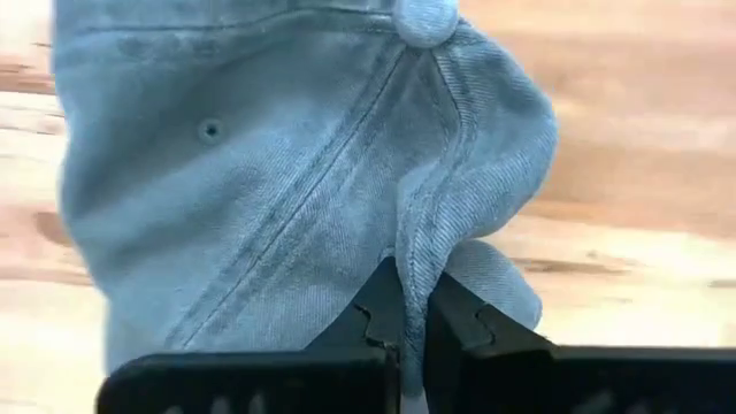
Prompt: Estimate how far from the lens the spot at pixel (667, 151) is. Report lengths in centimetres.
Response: approximately 14.4 cm

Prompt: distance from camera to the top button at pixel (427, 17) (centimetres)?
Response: approximately 10.7 cm

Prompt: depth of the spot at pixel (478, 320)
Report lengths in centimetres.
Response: approximately 6.9 cm

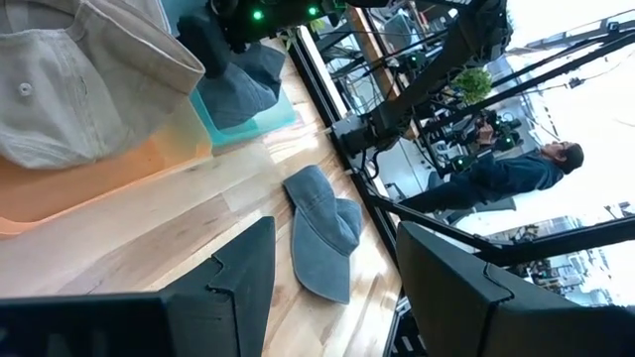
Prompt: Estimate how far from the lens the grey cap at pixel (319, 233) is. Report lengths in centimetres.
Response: approximately 51.7 cm

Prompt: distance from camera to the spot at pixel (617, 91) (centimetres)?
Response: approximately 346.4 cm

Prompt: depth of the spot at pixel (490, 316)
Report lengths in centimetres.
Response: approximately 6.1 cm

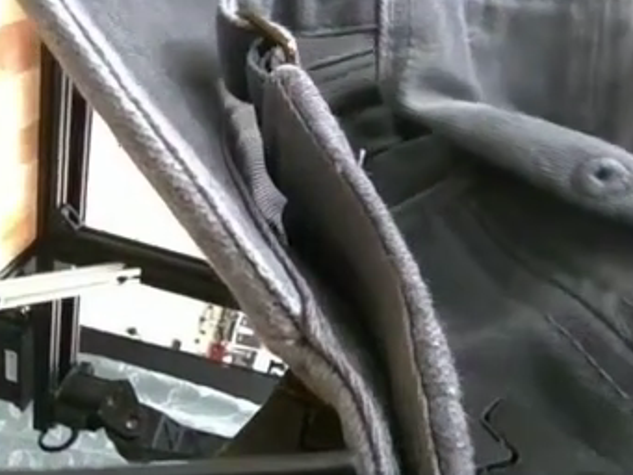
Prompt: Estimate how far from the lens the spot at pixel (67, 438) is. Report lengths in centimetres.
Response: approximately 81.4 cm

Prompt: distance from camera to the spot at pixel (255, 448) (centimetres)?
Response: approximately 6.2 cm

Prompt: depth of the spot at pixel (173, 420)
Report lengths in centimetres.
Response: approximately 77.8 cm

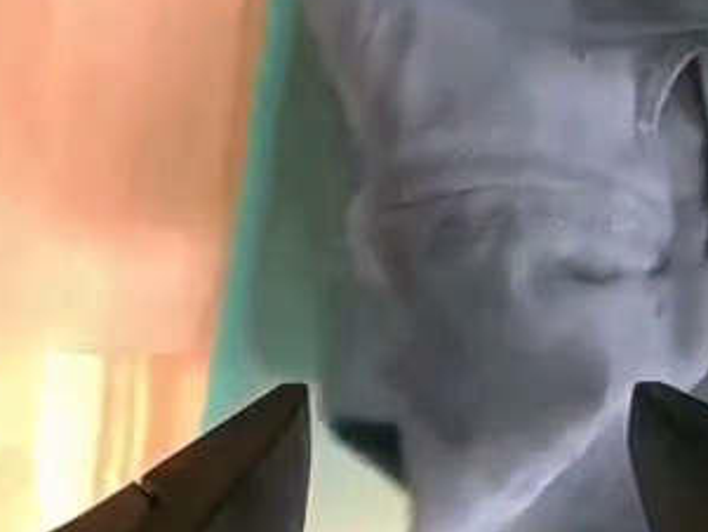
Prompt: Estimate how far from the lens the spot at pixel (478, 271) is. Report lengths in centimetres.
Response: approximately 15.4 cm

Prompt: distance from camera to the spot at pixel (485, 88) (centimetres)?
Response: approximately 16.4 cm

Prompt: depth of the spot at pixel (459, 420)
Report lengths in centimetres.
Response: approximately 15.5 cm

